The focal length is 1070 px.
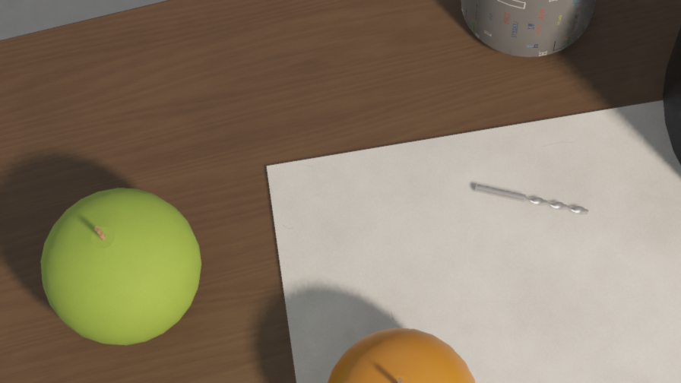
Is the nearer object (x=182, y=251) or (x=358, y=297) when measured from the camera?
(x=182, y=251)

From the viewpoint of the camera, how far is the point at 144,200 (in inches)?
20.00

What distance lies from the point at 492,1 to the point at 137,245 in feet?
0.74

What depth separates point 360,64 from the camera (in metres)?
0.60

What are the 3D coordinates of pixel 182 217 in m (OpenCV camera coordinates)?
(-0.077, 0.013, 0.519)

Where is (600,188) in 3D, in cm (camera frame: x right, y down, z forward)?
(13.6, -0.1, 56.0)

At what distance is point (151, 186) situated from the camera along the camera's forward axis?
580 mm

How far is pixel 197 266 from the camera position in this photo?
1.692 ft

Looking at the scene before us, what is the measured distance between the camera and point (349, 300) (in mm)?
542

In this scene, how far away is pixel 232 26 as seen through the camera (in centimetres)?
62.2

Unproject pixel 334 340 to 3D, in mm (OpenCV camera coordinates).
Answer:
(-3, 74, 533)

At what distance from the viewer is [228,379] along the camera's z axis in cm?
53.0

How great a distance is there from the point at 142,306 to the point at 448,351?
141 millimetres

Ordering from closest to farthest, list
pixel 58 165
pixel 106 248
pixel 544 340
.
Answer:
pixel 106 248
pixel 544 340
pixel 58 165

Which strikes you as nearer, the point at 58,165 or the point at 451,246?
the point at 451,246

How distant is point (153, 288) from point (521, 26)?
23.7 centimetres

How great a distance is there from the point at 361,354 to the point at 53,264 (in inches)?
5.87

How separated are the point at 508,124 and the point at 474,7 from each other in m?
0.07

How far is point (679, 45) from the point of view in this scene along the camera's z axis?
1.766ft

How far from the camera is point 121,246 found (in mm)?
489

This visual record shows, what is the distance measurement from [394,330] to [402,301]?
61 millimetres

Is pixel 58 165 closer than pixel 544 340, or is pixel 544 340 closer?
pixel 544 340

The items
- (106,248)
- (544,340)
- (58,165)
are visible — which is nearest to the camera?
(106,248)
